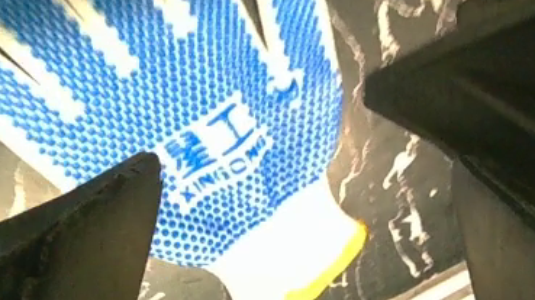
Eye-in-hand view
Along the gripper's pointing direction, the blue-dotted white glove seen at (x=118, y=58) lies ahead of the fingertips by sixty-eight millimetres.
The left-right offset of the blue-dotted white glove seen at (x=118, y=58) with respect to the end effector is seventy-two millimetres left.
